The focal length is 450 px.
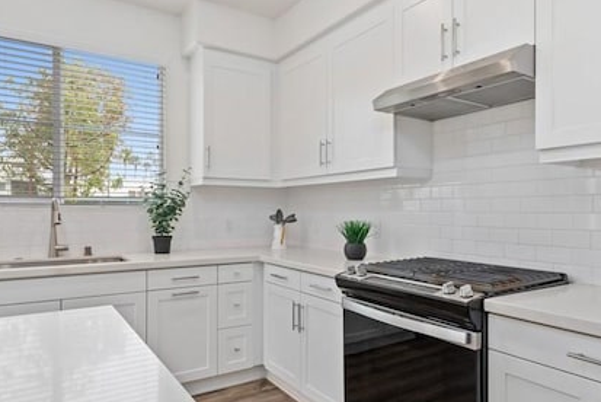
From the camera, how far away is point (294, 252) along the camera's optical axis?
3327 millimetres

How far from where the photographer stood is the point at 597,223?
192cm

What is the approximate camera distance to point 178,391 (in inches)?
32.4

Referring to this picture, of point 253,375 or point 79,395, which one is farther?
point 253,375

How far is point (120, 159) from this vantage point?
3.34 m

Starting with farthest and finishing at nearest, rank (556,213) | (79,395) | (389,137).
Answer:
(389,137), (556,213), (79,395)

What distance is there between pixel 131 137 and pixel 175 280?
3.93ft

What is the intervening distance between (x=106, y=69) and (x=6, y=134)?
2.70ft

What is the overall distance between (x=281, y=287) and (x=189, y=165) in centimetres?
131

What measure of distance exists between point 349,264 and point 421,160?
726mm

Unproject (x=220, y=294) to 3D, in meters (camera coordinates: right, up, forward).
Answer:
(-0.54, -0.63, 3.03)

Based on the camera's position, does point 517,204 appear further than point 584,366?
Yes

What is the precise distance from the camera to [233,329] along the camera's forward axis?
121 inches

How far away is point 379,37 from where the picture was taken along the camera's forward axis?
2626 millimetres

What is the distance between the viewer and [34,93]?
307 centimetres

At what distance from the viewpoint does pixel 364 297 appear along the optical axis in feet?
6.92

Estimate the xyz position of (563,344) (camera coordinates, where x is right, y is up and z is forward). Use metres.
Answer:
(0.82, -0.45, 1.41)

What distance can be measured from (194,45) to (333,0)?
1.08 m

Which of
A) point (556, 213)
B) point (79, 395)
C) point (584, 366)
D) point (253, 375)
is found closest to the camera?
point (79, 395)

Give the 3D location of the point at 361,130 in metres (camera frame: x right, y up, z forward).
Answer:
(0.37, 0.42, 2.75)

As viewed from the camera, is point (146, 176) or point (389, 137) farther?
point (146, 176)

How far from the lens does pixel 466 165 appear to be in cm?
248

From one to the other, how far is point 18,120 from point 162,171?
99 cm
